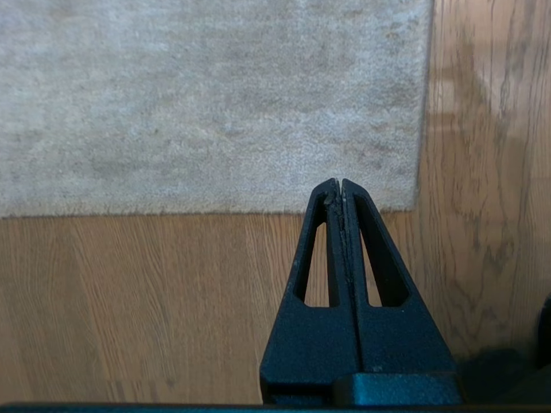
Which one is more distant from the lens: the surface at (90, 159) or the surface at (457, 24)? surface at (90, 159)
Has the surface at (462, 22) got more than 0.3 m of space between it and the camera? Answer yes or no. yes
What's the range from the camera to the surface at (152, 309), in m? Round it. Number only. 0.59
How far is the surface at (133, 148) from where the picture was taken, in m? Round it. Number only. 0.52
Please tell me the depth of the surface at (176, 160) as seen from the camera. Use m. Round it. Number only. 0.51
